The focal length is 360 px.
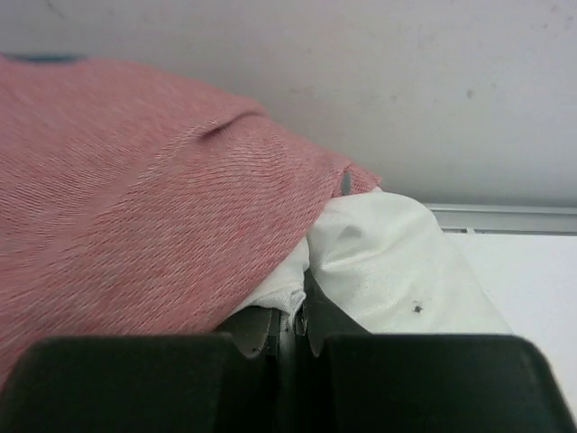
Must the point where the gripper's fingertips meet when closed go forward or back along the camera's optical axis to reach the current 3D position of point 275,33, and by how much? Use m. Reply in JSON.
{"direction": "forward", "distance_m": 0.155}

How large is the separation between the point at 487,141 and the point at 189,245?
38.2 centimetres

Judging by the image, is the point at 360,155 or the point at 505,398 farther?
the point at 360,155

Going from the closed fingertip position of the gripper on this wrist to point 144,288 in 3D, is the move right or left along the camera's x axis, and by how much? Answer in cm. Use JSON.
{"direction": "left", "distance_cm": 4.6}

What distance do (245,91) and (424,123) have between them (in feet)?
0.621

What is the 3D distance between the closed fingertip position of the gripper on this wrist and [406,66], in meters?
0.264

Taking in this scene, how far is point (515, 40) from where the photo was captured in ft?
1.007

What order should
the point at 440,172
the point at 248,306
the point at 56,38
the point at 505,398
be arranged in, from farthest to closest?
the point at 440,172 > the point at 56,38 > the point at 248,306 > the point at 505,398

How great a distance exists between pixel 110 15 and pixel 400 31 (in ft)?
0.803

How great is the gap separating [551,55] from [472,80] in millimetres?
66

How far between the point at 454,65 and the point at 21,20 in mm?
380

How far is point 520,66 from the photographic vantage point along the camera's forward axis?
0.325m

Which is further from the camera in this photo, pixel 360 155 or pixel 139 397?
pixel 360 155

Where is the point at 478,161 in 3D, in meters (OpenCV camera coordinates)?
(0.219, -0.067, 0.415)

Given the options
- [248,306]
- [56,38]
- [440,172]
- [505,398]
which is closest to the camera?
[505,398]

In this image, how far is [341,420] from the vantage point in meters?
0.031

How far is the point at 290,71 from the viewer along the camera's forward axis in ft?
1.084

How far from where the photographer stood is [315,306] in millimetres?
98

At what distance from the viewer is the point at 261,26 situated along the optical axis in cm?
29.9

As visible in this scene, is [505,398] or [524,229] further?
[524,229]

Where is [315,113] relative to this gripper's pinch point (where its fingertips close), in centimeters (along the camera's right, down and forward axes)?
(2.6, -13.2, 21.6)

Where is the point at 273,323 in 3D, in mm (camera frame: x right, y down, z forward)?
(-5, 26, 87)

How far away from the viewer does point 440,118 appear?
0.370 meters

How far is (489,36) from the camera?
30.5cm

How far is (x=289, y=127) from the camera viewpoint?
37.9 cm

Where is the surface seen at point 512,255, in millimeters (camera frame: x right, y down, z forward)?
(262, 44, 420)
